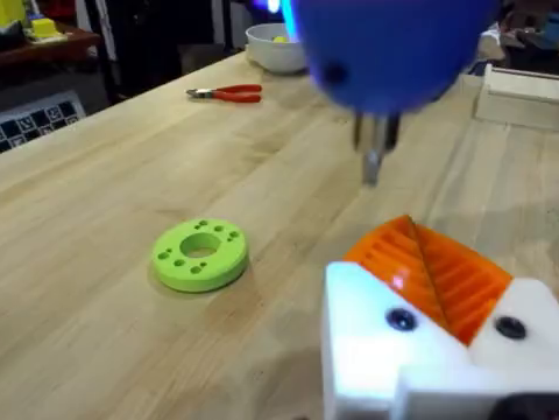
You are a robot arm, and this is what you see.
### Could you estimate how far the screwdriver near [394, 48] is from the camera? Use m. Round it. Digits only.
0.07

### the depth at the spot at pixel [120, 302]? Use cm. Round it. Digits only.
38

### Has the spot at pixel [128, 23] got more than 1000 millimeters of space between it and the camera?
Yes.

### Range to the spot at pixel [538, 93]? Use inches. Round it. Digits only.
26

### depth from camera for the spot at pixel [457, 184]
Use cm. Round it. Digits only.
53

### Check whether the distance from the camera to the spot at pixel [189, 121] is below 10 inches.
No.

